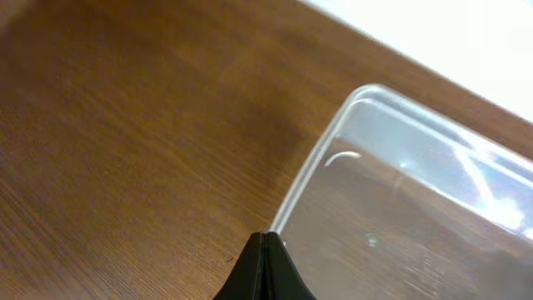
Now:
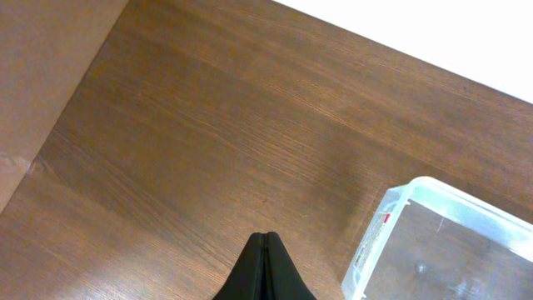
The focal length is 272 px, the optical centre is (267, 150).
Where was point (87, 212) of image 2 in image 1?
out of view
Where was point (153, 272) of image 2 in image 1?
out of view
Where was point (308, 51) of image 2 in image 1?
[314, 55]
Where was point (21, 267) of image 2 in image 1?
out of view
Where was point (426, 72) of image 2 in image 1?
[465, 102]
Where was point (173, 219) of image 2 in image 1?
[84, 276]
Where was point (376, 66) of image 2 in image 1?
[400, 86]
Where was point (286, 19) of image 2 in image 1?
[289, 11]
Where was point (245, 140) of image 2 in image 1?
[212, 165]
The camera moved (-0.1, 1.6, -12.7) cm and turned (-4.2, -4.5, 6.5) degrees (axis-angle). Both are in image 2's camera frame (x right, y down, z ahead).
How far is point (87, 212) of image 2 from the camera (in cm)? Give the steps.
Same point in image 1: out of view, so can't triangulate
Depth ≈ 42.1 cm
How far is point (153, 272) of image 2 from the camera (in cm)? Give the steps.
Same point in image 1: out of view, so can't triangulate
Depth ≈ 39.8 cm
